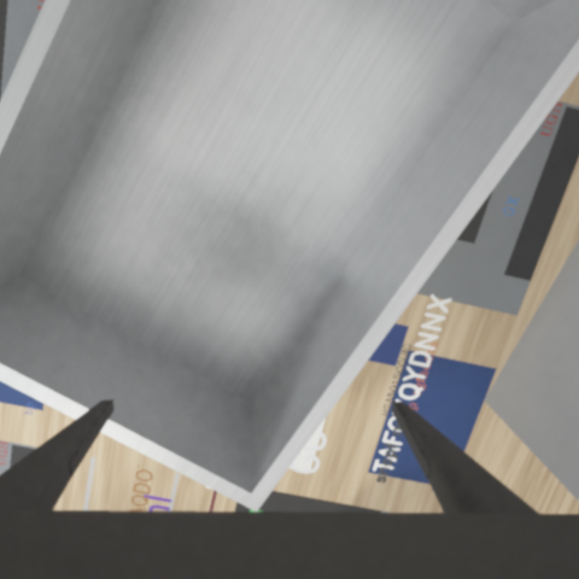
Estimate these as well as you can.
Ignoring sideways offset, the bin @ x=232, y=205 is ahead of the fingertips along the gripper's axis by 12 centimeters.
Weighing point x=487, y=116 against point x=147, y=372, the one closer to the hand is point x=147, y=372.
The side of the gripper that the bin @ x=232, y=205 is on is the left.
